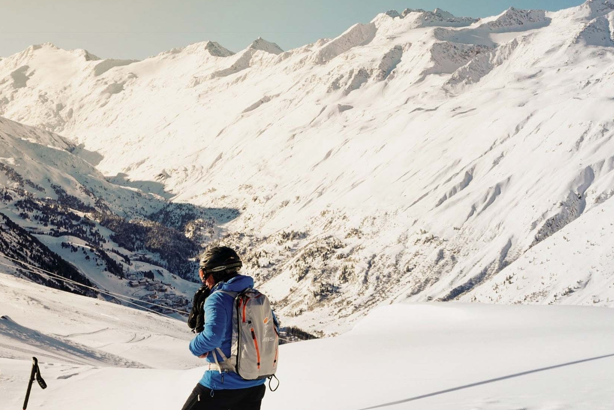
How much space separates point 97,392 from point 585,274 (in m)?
73.0

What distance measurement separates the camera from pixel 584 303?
232 feet

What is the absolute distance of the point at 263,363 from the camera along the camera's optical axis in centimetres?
580

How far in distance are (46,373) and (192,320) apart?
17385 mm

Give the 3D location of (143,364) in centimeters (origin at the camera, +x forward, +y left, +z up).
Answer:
(3351, 915, -906)

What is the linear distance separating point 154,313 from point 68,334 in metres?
10.3

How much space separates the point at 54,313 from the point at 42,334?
8251 mm

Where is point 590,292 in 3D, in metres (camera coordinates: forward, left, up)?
(71.47, -39.03, -11.95)

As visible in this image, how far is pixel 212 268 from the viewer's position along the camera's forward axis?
234 inches

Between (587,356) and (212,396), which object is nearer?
(212,396)

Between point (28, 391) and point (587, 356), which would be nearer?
point (28, 391)

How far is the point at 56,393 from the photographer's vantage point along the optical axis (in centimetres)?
1912

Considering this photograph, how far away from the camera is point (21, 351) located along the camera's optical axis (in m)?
27.8

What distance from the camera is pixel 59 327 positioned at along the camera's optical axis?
3884cm

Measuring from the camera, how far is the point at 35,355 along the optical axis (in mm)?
28743

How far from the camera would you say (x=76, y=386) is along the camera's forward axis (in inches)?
779

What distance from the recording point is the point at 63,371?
70.1ft

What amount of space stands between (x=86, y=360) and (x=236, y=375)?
27464mm

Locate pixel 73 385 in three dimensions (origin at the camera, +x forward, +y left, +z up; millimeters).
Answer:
(19877, 7666, -5989)

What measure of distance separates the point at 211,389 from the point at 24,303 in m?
42.4
